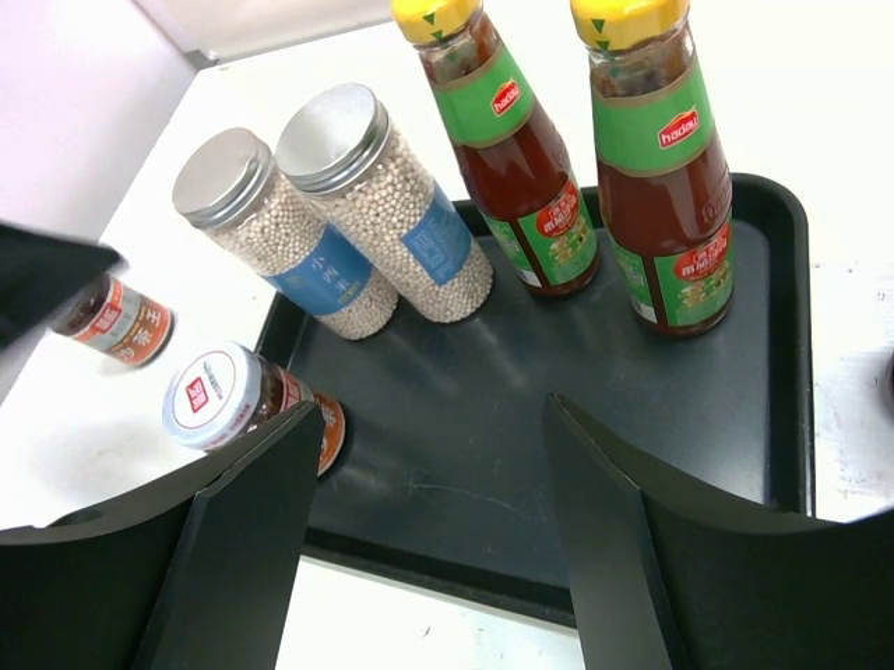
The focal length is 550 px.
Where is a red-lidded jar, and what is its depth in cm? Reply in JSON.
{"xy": [109, 317], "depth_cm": 44.1}
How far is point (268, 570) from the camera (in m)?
0.107
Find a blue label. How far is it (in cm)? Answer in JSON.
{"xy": [439, 243], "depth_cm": 30.3}
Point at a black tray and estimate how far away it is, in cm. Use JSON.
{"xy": [436, 496], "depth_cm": 31.4}
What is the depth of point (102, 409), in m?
0.488
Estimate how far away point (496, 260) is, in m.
0.370
